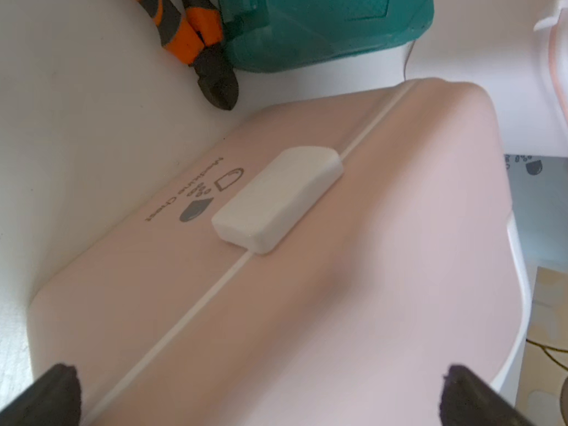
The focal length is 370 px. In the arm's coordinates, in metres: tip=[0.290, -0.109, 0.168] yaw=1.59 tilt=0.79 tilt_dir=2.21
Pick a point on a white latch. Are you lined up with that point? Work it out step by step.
White latch: at (278, 200)
Where the gripper would land, going straight down: (262, 382)
Error right in the image ≈ 0.022 m
Error up in the image ≈ 0.042 m
Image right, in the arm's axes = (cos(yaw), sin(yaw)) = (cos(1.59), sin(1.59)) = (-0.019, 1.000)
Image up, in the arm's axes = (-sin(yaw), cos(yaw)) = (-1.000, -0.019)
Move = error right * image right + error up * image up = 0.022 * (-0.019, 1.000) + 0.042 * (-1.000, -0.019) = (-0.042, 0.021) m
New position = tip + move = (0.290, -0.109) + (-0.042, 0.021) = (0.248, -0.088) m
Length of the move = sqrt((-0.042)^2 + 0.021^2) = 0.047 m
Lined up (within 0.02 m)? 0.047 >= 0.02, so no
